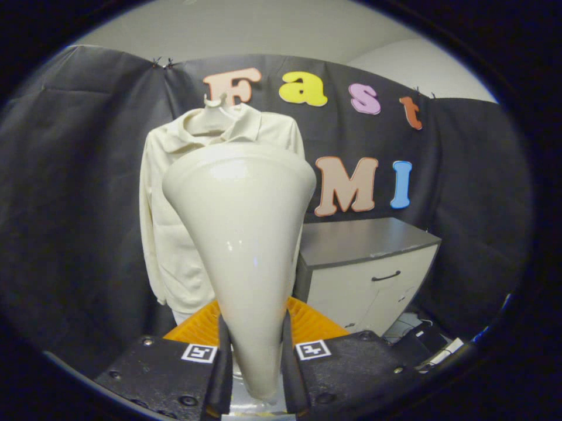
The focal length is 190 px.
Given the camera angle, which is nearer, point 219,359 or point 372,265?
point 219,359

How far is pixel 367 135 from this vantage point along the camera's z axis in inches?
33.33

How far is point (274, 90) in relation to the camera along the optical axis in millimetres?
727

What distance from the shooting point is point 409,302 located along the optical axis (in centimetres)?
58.6

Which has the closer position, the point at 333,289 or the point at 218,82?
the point at 333,289

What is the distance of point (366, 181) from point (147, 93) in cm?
115.3

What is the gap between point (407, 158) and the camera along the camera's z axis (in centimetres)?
90.6

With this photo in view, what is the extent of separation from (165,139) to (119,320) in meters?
0.759

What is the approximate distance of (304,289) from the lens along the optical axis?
459 mm

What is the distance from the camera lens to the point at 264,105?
0.740m

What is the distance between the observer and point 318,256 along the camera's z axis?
1.539 feet

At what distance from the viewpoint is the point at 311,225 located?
0.714 meters

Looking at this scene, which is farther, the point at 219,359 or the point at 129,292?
the point at 129,292

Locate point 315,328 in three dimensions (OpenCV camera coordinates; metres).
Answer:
(0.022, 0.075, 0.087)

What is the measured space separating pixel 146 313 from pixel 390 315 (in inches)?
38.86

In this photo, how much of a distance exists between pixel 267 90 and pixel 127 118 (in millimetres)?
627

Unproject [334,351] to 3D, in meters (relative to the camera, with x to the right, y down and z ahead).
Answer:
(0.026, 0.069, 0.059)
